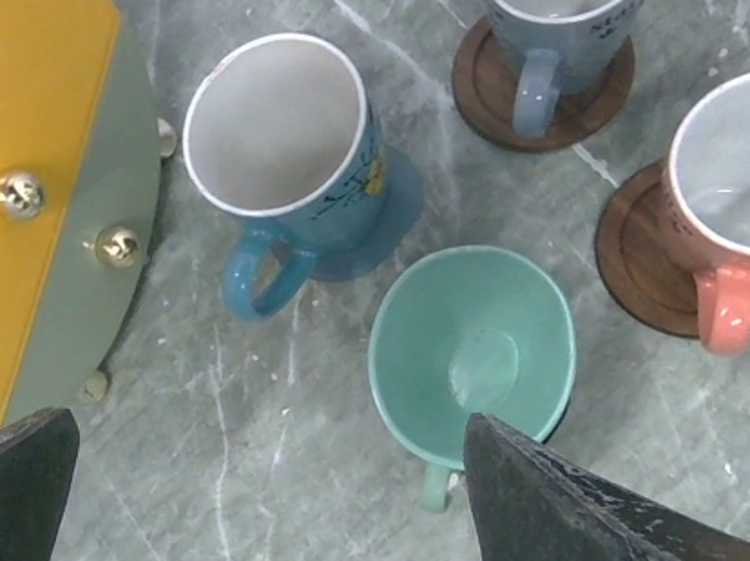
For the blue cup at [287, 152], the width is 7.7 cm.
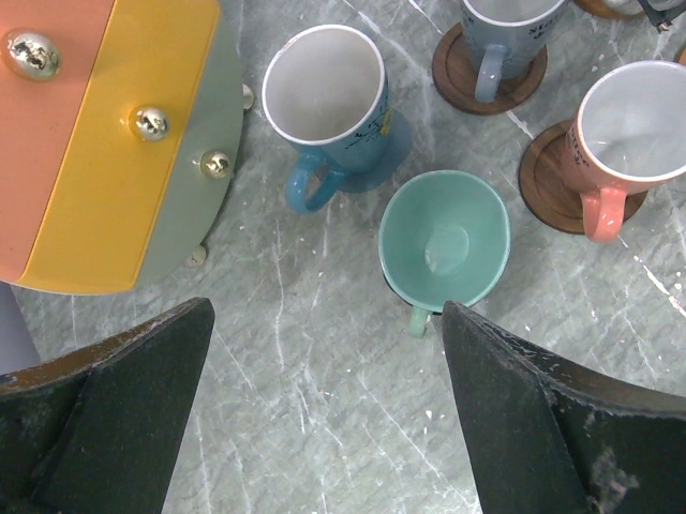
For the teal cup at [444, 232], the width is 8.7 cm.
